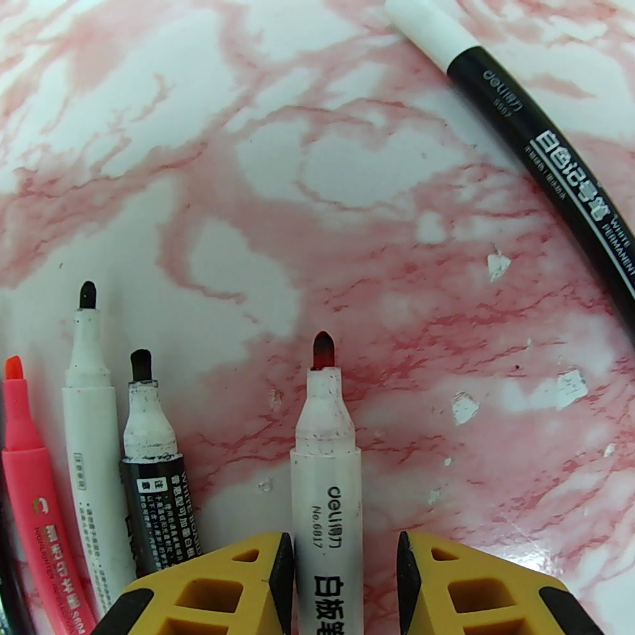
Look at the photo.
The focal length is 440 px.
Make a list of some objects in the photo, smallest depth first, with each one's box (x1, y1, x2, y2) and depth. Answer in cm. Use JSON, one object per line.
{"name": "black permanent marker", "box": [120, 349, 201, 577], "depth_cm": 8.8}
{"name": "white whiteboard marker", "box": [63, 282, 136, 618], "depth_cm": 9.1}
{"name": "white paint chip", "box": [452, 392, 480, 426], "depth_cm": 10.2}
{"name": "white paint chip", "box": [556, 370, 588, 409], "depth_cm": 10.2}
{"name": "white paint chip", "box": [487, 252, 511, 282], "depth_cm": 10.5}

